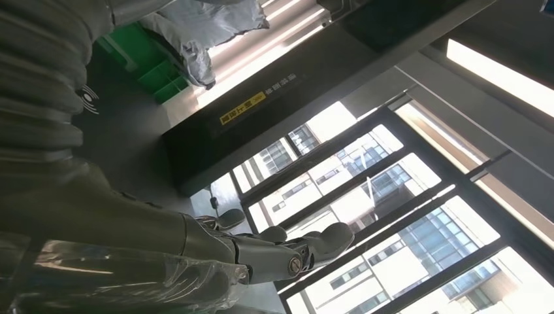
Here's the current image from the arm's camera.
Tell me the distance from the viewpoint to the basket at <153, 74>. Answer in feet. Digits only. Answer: 2.1
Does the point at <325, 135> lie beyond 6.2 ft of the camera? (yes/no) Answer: yes
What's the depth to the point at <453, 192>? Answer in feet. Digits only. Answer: 8.9
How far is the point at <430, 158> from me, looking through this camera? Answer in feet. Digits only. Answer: 9.6
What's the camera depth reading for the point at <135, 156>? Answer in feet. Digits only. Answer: 1.3
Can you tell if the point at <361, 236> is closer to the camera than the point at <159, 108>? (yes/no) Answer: no
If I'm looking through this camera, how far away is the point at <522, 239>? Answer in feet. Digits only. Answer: 7.7
